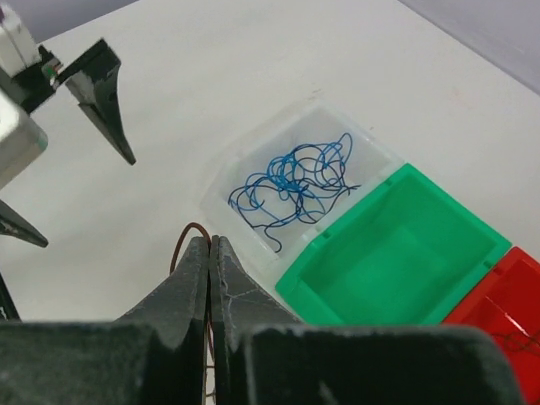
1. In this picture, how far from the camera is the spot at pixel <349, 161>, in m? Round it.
about 0.51 meters
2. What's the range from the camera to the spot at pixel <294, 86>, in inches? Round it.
about 24 inches
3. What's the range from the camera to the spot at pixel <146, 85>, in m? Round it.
about 0.59 meters
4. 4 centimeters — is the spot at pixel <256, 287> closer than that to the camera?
no
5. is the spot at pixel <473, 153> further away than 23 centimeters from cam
yes
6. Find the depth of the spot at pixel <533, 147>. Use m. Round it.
about 0.58 meters
